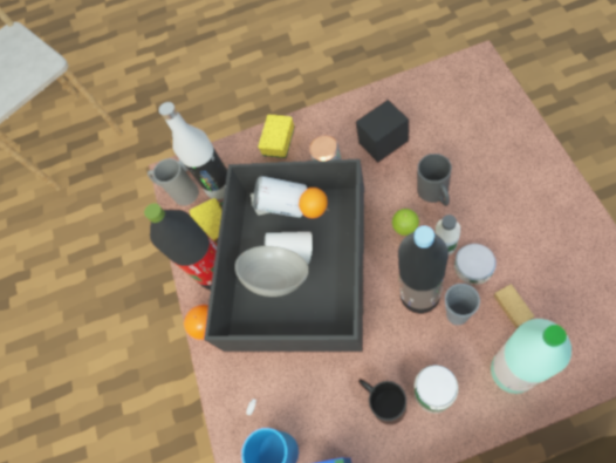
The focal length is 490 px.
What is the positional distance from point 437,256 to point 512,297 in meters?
0.291

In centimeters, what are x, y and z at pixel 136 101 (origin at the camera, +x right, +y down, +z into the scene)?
(-84.9, -64.7, 254.3)

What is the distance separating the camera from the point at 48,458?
1.862 metres

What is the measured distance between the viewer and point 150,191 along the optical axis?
2.291 m

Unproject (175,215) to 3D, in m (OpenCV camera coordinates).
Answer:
(-0.241, -0.029, 0.923)

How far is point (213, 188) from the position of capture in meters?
1.198

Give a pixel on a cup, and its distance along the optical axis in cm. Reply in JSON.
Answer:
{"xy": [292, 243], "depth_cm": 105.5}

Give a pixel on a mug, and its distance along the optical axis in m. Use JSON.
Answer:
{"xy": [435, 172], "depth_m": 1.147}

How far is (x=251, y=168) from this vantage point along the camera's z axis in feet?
3.712

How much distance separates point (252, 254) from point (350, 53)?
1.709 metres

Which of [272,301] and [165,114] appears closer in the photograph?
[165,114]

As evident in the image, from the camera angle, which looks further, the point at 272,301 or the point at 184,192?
the point at 184,192

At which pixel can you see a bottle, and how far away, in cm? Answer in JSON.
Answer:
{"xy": [422, 270], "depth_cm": 81.3}

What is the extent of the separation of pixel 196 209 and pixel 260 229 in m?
0.161

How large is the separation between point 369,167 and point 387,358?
46.7cm

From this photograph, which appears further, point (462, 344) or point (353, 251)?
point (353, 251)

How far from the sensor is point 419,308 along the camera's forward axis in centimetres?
99.4

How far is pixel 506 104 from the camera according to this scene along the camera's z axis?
3.970 feet

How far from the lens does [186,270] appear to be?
1027 millimetres

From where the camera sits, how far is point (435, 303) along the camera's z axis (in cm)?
98.6
